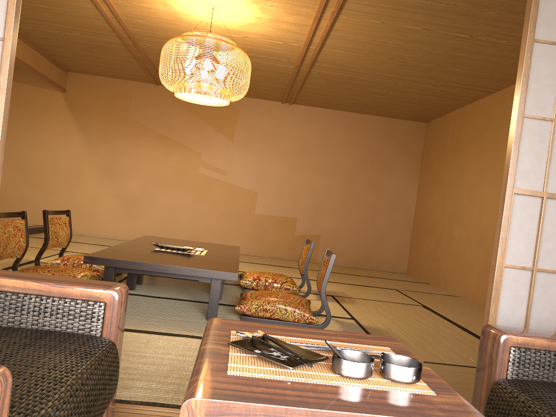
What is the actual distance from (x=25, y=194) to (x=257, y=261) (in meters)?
3.78

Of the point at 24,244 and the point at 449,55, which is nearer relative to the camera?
the point at 24,244

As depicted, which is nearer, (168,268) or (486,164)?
(168,268)

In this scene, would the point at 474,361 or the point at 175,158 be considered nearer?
the point at 474,361

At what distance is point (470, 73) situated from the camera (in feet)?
16.8

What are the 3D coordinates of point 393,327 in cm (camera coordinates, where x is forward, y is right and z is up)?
(378, 91, -86)

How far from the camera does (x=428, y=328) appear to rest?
391 cm

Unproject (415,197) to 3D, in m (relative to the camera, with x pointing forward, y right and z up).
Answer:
(7.92, 2.26, 0.33)

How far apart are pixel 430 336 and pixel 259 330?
2.83 m

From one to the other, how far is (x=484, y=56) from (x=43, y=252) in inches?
175

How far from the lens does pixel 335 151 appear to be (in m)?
7.79

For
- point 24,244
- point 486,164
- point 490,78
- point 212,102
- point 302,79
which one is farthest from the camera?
point 302,79

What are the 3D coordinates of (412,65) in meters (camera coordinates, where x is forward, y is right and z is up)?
(5.12, 1.43, 1.62)

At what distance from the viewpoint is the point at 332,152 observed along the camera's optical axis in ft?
25.6

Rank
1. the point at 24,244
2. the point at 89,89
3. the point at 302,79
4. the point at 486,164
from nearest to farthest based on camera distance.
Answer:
1. the point at 24,244
2. the point at 486,164
3. the point at 302,79
4. the point at 89,89

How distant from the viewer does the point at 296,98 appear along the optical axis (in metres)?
7.32

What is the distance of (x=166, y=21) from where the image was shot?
15.6 feet

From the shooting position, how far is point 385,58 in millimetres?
5025

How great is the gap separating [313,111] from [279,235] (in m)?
2.08

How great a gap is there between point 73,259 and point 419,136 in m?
5.78

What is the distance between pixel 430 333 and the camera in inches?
146

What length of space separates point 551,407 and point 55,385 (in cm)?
117

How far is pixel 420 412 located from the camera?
820mm
